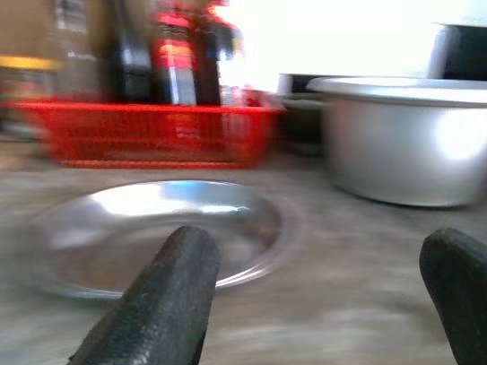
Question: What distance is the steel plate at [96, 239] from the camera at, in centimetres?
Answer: 27.7 centimetres

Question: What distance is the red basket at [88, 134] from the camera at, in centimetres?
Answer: 45.9 centimetres

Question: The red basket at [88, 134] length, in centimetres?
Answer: 27.5 centimetres

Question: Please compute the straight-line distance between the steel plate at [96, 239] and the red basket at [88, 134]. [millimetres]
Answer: 242 millimetres

